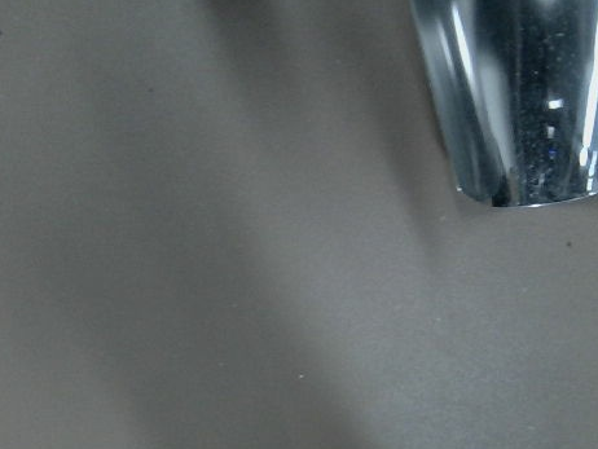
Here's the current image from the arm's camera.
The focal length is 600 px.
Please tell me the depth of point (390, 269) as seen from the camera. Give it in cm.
26 cm from the camera.
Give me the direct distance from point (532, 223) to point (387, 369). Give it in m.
It comes to 0.09 m.
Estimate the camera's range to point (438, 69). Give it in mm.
Somewhere near 234 mm.
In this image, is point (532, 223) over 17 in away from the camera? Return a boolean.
false
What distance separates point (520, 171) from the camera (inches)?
Point (520, 171) sits about 9 in away.
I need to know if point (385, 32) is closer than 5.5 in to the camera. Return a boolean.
false
